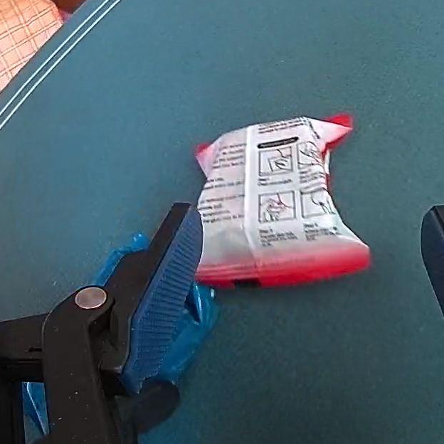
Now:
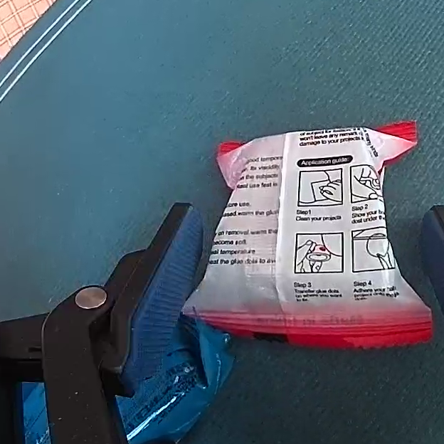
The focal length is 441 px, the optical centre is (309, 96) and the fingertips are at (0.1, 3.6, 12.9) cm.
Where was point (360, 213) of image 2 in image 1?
[305, 175]
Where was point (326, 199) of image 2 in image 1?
[280, 169]
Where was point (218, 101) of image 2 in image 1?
[195, 112]
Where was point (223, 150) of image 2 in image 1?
[200, 149]
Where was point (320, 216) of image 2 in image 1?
[275, 181]
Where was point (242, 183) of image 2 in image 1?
[216, 165]
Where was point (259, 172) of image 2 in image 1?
[229, 155]
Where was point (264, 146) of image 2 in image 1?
[232, 137]
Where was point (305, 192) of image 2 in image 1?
[264, 165]
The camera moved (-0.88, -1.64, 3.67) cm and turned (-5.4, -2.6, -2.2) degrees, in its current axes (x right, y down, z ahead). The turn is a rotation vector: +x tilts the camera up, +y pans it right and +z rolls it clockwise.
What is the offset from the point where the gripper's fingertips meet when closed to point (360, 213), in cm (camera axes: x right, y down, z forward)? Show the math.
Match in image 1: (305, 175)
Lens distortion: small
With the camera's turn undone = (305, 175) rotated by (5.4, 2.6, 2.2) degrees = (323, 133)
Shift in y = 133 - 213 = -80 px
Pixels from centre = 133 - 96 = 37 px
Depth = (focal length * move down - pixels from centre * move ahead) / shift = (441 * (-1.64) - 37 * 3.67) / (-80) = (-723.24 - 135.79) / (-80) = -859.03 / (-80) = 10.7 cm
Right of the camera = (x - centre x) * depth / focal length = (360 - 309) * 10.7 / 441 = 1.2 cm
Down from the camera = (y - centre y) * depth / focal length = (213 - 96) * 10.7 / 441 = 2.8 cm
From the fingertips = (right, down, depth) - fingertips = (1.2, 2.8, 10.7) - (0.1, 3.6, 12.9) = (1.1, -0.8, -2.2) cm
Would the fingertips close on that exact spot? maybe
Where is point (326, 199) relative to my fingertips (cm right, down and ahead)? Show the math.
Match in image 1: (280, 169)
Lens distortion: small
With the camera's turn undone = (280, 169) rotated by (5.4, 2.6, 2.2) degrees = (298, 126)
Shift in y = 126 - 199 = -73 px
Pixels from centre = 126 - 96 = 30 px
Depth = (focal length * move down - pixels from centre * move ahead) / shift = (441 * (-1.64) - 30 * 3.67) / (-73) = (-723.24 - 110.1) / (-73) = -833.34 / (-73) = 11.4 cm
Right of the camera = (x - centre x) * depth / focal length = (326 - 309) * 11.4 / 441 = 0.4 cm
Down from the camera = (y - centre y) * depth / focal length = (199 - 96) * 11.4 / 441 = 2.7 cm
From the fingertips = (right, down, depth) - fingertips = (0.4, 2.7, 11.4) - (0.1, 3.6, 12.9) = (0.3, -0.9, -1.5) cm
Would the fingertips close on that exact spot? maybe
